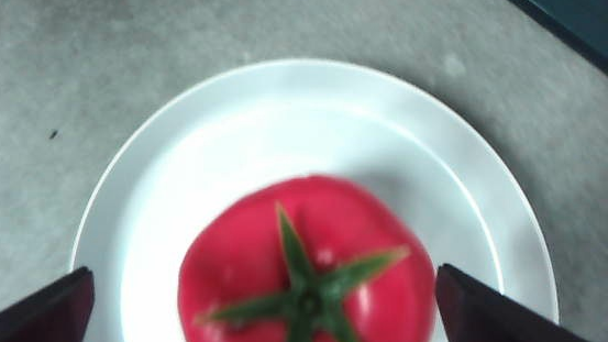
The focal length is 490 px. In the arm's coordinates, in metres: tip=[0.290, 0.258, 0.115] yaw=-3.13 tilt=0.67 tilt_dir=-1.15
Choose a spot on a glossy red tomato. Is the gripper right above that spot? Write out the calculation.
Glossy red tomato: at (305, 296)
Going straight down, the gripper lands at: (286, 281)
Gap right in the picture ≈ 0.005 m
Gap up in the picture ≈ -0.003 m
Picture right, in the arm's axes = (cos(yaw), sin(yaw)) = (cos(-3.13), sin(-3.13)) = (-1.000, -0.012)
Picture up, in the arm's axes = (-sin(yaw), cos(yaw)) = (0.012, -1.000)
Move = gap right · picture right + gap up · picture up = 0.005 · (-1.000, -0.012) + (-0.003) · (0.012, -1.000) = (-0.005, 0.003) m
Goal = tip + move = (0.290, 0.258) + (-0.005, 0.003) = (0.285, 0.261) m
Distance to move = √((-0.005)² + 0.003²) = 0.006 m
Lined up (within 0.02 m)? 0.006 < 0.02, so yes
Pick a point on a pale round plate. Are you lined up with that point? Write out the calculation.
Pale round plate: at (234, 141)
Going straight down, the gripper lands at: (286, 281)
Gap right in the picture ≈ -0.038 m
Gap up in the picture ≈ 0.059 m
Picture right, in the arm's axes = (cos(yaw), sin(yaw)) = (cos(-3.13), sin(-3.13)) = (-1.000, -0.012)
Picture up, in the arm's axes = (-sin(yaw), cos(yaw)) = (0.012, -1.000)
Move = gap right · picture right + gap up · picture up = -0.038 · (-1.000, -0.012) + 0.059 · (0.012, -1.000) = (0.039, -0.059) m
Goal = tip + move = (0.290, 0.258) + (0.039, -0.059) = (0.329, 0.199) m
Distance to move = √(0.039² + (-0.059)²) = 0.071 m
Lined up (within 0.02 m)? 0.071 ≥ 0.02, so no
